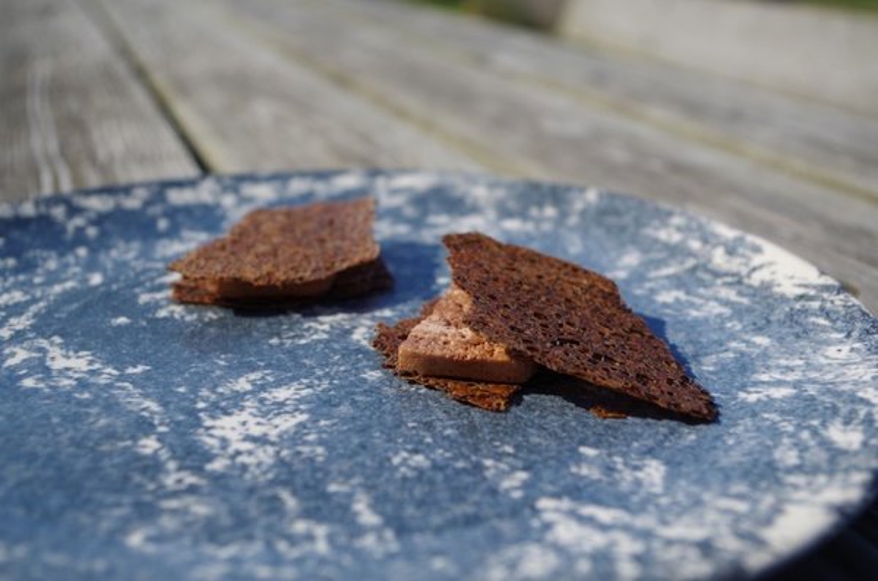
The distance between the lens and the layered chocolate snack at (540, 330) is 9.3 inches.
The depth of the light tan filling at (458, 347) is 9.5 inches.
Going straight from the light tan filling at (458, 347) to the layered chocolate snack at (540, 330) covers 0.6 inches.
The point at (875, 284) has a depth from the camera of 11.3 inches.
